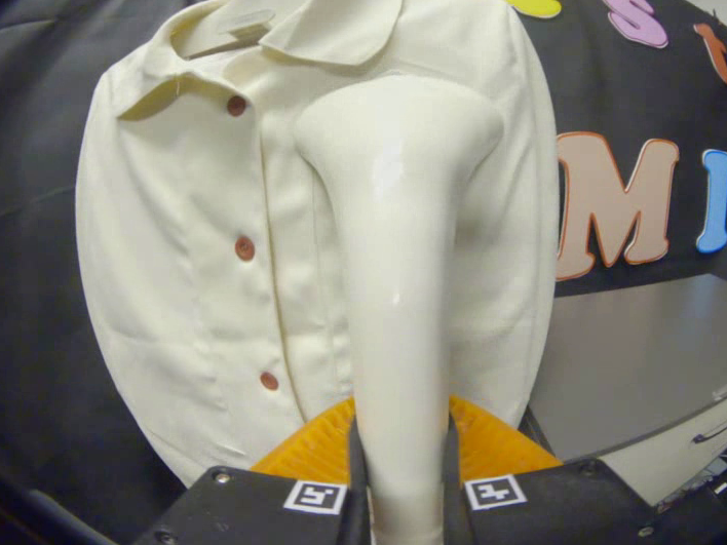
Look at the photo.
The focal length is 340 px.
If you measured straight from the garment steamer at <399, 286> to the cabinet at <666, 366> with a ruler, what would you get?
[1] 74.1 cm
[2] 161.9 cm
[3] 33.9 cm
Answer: [3] 33.9 cm
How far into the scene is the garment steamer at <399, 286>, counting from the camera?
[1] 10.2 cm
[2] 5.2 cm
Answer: [1] 10.2 cm
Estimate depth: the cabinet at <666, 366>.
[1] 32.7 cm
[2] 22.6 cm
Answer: [2] 22.6 cm
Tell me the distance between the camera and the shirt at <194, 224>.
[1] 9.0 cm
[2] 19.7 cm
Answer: [2] 19.7 cm
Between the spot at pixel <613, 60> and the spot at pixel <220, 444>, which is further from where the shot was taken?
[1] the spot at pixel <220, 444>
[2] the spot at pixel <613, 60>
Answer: [2] the spot at pixel <613, 60>
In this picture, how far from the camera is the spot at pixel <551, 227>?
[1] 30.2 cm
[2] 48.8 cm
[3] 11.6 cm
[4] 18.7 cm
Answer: [4] 18.7 cm
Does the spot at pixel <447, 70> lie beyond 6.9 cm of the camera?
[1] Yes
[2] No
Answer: [1] Yes
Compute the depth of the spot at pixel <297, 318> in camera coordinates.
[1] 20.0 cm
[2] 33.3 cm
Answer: [1] 20.0 cm
